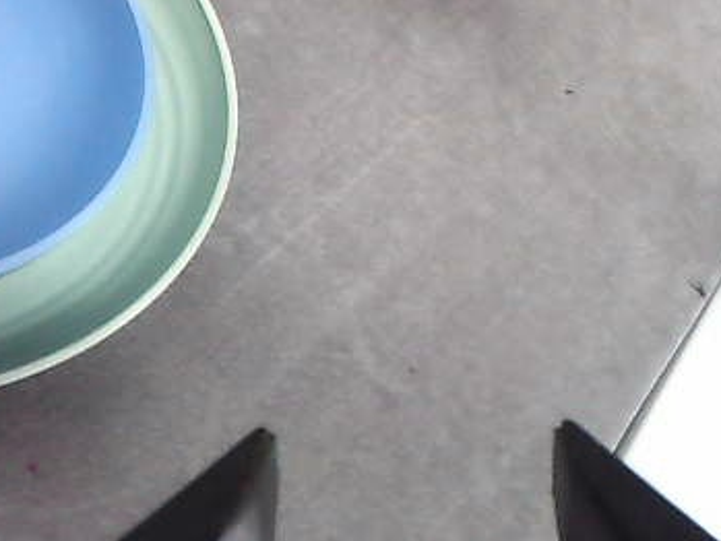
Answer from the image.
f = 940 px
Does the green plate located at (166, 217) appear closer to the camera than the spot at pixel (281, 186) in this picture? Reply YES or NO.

YES

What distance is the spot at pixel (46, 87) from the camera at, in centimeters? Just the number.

30

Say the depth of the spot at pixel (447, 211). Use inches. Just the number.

15

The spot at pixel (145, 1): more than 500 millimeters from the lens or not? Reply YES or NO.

NO

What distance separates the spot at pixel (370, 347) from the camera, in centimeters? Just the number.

33

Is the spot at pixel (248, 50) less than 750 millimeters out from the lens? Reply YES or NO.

YES

